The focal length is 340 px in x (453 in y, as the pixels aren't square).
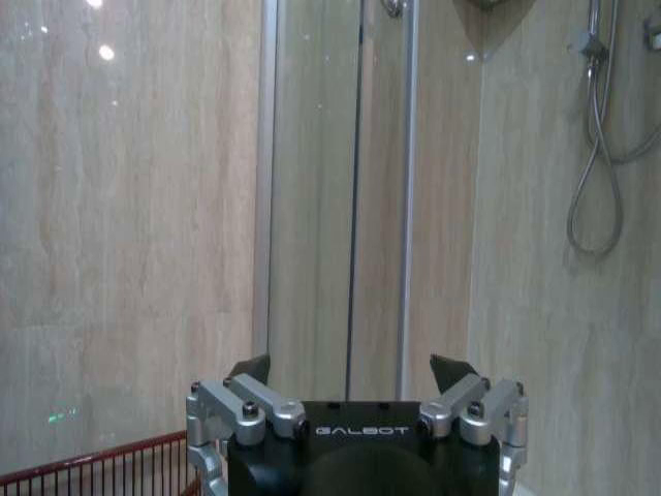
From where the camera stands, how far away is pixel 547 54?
43.71 inches

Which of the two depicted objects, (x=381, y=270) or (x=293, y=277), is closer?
(x=293, y=277)

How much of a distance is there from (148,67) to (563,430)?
1356 millimetres

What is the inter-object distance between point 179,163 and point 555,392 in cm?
119.2

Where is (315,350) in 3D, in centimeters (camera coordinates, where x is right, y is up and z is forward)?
(-5.2, -21.5, 98.7)

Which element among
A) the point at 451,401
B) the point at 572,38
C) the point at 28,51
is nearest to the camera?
the point at 451,401

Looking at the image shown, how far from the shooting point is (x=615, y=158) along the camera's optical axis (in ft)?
3.12

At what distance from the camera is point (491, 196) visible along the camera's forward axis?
1.26m

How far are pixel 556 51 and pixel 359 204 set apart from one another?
96.8 centimetres

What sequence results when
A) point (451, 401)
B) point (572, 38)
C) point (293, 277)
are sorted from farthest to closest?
point (572, 38) > point (293, 277) > point (451, 401)

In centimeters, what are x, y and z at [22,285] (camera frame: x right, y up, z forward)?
(-60.5, -4.9, 65.6)

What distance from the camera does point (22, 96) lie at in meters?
0.64

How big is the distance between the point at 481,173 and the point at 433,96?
30.4cm

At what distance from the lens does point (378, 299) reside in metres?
1.11

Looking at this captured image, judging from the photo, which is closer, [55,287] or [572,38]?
[55,287]

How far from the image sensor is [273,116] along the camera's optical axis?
860 mm

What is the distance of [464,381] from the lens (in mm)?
160

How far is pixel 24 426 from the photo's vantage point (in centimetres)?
67.0

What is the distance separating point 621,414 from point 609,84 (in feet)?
2.28

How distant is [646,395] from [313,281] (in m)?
0.91

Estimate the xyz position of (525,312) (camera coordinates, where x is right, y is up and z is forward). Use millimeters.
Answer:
(650, -153, 1140)

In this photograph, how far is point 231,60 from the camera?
828mm

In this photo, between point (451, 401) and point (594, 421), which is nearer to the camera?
point (451, 401)
